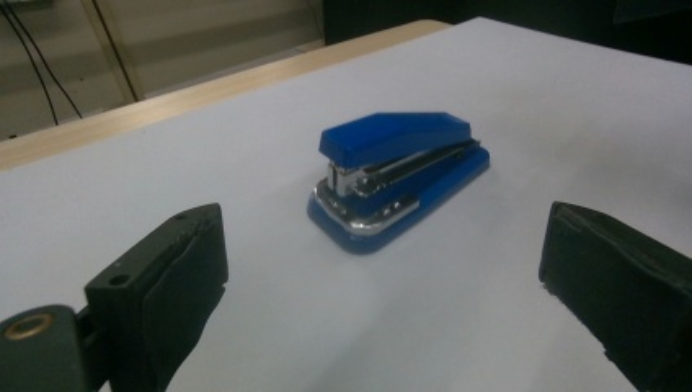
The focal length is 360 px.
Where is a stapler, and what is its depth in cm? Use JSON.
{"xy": [407, 157], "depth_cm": 21.7}
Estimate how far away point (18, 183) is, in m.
0.24
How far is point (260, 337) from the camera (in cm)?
16.3
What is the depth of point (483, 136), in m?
0.29
